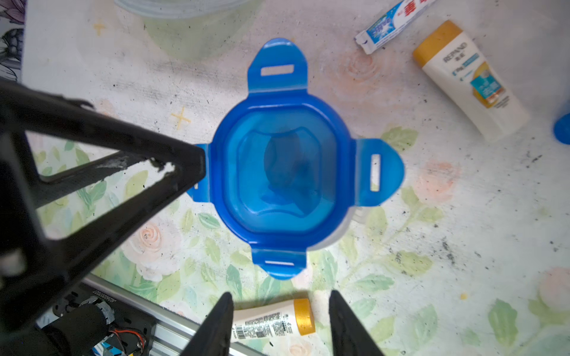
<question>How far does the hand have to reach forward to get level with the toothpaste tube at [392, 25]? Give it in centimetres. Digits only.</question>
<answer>20.7</answer>
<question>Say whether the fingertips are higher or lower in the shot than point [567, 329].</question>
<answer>higher</answer>
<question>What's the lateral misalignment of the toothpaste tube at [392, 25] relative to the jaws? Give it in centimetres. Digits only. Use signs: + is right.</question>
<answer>12.1</answer>
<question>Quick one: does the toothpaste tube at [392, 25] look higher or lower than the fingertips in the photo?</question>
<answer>higher</answer>
